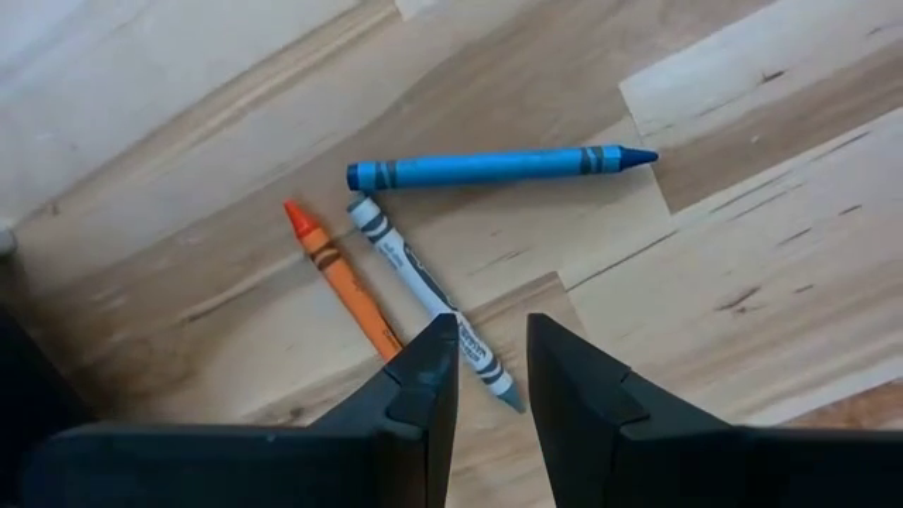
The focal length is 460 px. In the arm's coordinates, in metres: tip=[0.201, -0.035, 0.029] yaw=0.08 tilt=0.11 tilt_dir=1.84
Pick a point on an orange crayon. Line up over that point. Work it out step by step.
Orange crayon: pixel (312, 234)
Where the gripper would land: (488, 284)
Error right in the picture ≈ -0.056 m
Error up in the picture ≈ 0.018 m
Picture right, in the arm's axes = (cos(yaw), sin(yaw)) = (cos(0.08), sin(0.08)) = (0.997, 0.080)
Picture up, in the arm's axes = (-sin(yaw), cos(yaw)) = (-0.080, 0.997)
Move = error right · picture right + error up · picture up = -0.056 · (0.997, 0.080) + 0.018 · (-0.080, 0.997) = (-0.057, 0.013) m
Target = tip + move = (0.201, -0.035) + (-0.057, 0.013) = (0.144, -0.022) m
Distance to move = √((-0.057)² + 0.013²) = 0.058 m
Lined up before the move (within 0.02 m)? 0.058 ≥ 0.02, so no
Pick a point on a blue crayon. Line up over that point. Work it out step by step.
Blue crayon: pixel (481, 168)
Where the gripper would land: (488, 284)
Error right in the picture ≈ -0.003 m
Error up in the picture ≈ 0.038 m
Picture right, in the arm's axes = (cos(yaw), sin(yaw)) = (cos(0.08), sin(0.08)) = (0.997, 0.080)
Picture up, in the arm's axes = (-sin(yaw), cos(yaw)) = (-0.080, 0.997)
Move = error right · picture right + error up · picture up = -0.003 · (0.997, 0.080) + 0.038 · (-0.080, 0.997) = (-0.006, 0.038) m
Target = tip + move = (0.201, -0.035) + (-0.006, 0.038) = (0.195, 0.003) m
Distance to move = √((-0.006)² + 0.038²) = 0.038 m
Lined up before the move (within 0.02 m)? 0.038 ≥ 0.02, so no
